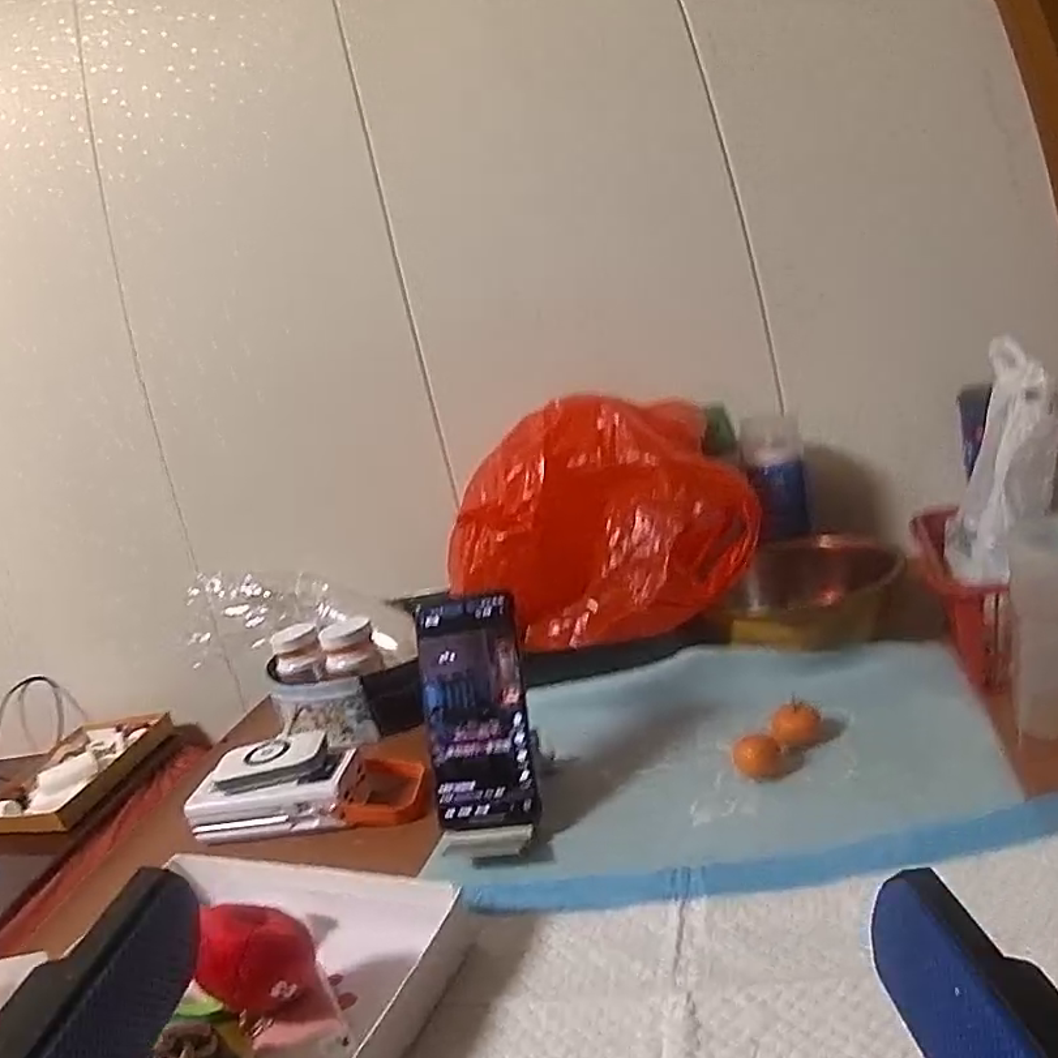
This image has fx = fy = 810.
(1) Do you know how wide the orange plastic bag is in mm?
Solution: roughly 266 millimeters
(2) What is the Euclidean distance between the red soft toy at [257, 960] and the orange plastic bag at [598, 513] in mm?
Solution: roughly 471 millimeters
